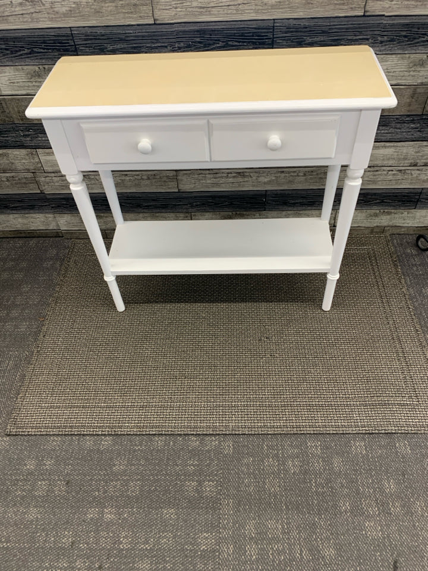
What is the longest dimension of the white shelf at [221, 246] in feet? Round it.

2

